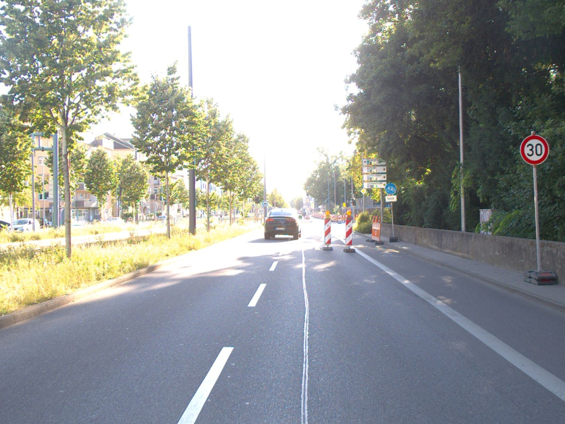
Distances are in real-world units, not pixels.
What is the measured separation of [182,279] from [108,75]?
15.2 ft

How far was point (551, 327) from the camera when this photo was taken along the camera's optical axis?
801 cm

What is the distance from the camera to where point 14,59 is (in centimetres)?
1248

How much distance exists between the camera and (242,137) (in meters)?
43.2

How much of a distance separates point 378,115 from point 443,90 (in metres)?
3.57

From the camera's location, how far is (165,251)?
19167 mm

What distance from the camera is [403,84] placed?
990 inches

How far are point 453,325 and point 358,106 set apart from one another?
2141cm

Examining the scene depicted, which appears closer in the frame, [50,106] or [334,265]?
[50,106]

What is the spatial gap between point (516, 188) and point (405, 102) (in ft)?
31.4

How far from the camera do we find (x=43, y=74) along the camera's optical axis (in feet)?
46.3

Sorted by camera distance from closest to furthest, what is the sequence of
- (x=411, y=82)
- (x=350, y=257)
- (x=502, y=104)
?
1. (x=502, y=104)
2. (x=350, y=257)
3. (x=411, y=82)

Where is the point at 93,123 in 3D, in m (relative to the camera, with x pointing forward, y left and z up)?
(14.05, 4.48, 1.99)

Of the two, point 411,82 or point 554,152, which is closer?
point 554,152

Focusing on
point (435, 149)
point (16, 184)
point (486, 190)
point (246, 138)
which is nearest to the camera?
point (486, 190)

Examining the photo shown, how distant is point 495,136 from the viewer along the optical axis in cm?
1642

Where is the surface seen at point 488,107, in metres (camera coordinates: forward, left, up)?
(17.29, -6.14, 2.95)

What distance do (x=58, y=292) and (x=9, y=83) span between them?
17.2 ft

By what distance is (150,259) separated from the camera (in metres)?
16.8

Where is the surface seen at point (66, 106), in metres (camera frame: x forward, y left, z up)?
(13.57, 4.93, 2.30)

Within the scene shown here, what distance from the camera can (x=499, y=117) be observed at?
16.2 metres

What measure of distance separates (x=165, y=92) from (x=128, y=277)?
38.7 ft

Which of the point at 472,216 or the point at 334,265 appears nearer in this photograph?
the point at 334,265
